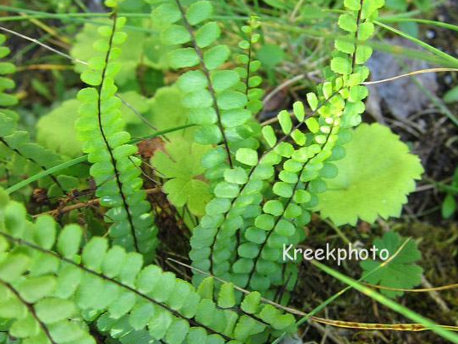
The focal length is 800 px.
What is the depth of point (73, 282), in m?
0.146
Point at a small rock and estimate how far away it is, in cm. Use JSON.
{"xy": [401, 87], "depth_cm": 26.2}
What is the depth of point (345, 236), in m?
0.230
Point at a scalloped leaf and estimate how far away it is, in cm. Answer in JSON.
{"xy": [370, 177], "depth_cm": 20.6}
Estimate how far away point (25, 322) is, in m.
0.145
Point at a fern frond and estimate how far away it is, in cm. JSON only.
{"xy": [114, 145], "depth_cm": 17.3}
